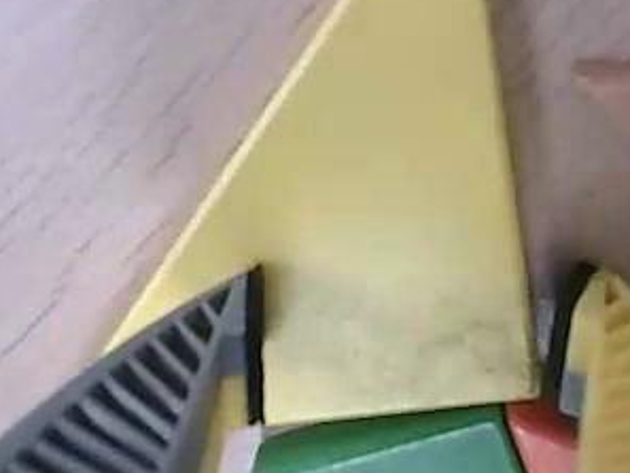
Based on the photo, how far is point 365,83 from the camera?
0.393 feet

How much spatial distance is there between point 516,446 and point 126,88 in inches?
2.86

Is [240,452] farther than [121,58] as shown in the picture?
Yes

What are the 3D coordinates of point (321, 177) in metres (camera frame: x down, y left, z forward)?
(-0.008, -0.001, 0.126)

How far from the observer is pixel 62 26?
0.118 meters

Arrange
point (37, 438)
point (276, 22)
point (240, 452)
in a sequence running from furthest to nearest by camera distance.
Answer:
1. point (240, 452)
2. point (276, 22)
3. point (37, 438)

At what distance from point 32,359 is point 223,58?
0.054 meters

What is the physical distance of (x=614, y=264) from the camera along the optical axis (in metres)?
0.131

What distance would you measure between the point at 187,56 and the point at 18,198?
31 mm

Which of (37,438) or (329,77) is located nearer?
(37,438)

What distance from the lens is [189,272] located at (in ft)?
0.436

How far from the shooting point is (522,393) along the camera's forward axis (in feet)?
0.448

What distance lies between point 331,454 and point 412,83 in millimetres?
55

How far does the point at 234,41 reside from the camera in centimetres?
11.9

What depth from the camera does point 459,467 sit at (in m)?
0.138

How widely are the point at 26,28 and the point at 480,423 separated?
0.080m

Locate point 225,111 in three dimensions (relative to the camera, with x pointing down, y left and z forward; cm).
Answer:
(-1.6, 1.1, 12.3)

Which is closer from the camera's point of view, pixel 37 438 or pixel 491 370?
pixel 37 438

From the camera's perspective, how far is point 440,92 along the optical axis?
119 millimetres

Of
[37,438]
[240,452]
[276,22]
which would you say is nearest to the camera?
[37,438]

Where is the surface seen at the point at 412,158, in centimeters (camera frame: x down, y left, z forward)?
(-1.0, -1.3, 12.4)

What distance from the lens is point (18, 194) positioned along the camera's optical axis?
0.425 feet
